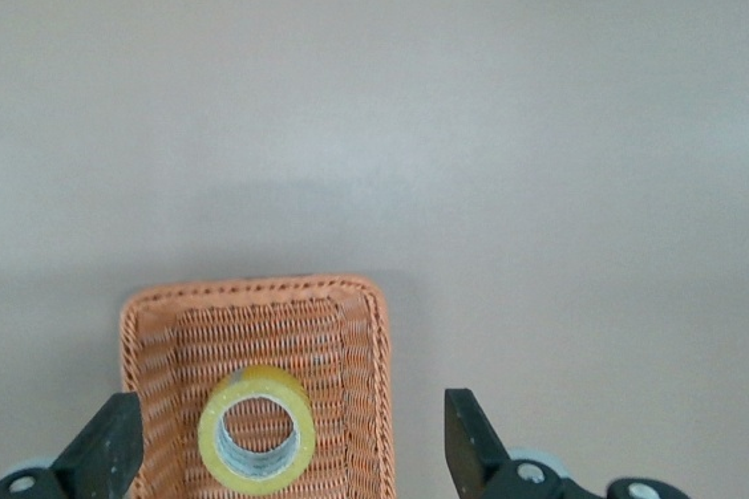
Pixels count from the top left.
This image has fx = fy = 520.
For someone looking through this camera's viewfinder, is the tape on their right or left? Left
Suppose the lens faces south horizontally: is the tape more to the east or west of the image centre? East
